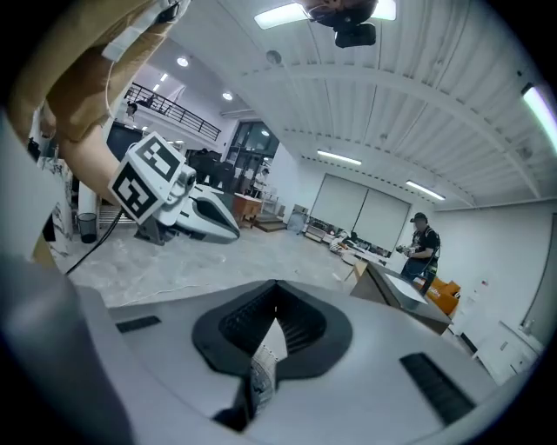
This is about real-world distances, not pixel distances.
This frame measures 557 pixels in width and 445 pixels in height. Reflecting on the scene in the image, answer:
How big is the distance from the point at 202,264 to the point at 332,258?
315.5cm

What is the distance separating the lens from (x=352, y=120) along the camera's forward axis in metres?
1.934

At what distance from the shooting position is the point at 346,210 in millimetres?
4621

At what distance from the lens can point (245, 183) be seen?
684.6 centimetres

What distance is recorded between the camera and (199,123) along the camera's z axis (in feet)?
20.477

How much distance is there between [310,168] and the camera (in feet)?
16.760

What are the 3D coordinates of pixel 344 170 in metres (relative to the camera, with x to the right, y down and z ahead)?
(2.499, -1.798, 4.515)

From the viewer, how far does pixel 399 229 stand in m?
3.747

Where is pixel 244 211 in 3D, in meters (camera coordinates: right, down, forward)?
(-0.778, -0.160, 3.063)

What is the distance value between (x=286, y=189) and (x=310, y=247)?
284.0cm

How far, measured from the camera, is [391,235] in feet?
12.744

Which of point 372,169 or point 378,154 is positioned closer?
point 378,154

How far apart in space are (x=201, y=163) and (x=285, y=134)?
247.4 centimetres

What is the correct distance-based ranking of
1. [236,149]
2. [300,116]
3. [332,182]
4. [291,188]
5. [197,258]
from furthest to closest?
[236,149] > [291,188] > [332,182] > [300,116] > [197,258]

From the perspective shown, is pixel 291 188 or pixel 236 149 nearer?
pixel 291 188

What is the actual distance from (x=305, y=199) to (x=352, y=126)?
3.300 m

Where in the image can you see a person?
(422, 240)

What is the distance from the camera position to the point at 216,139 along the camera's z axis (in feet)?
25.048
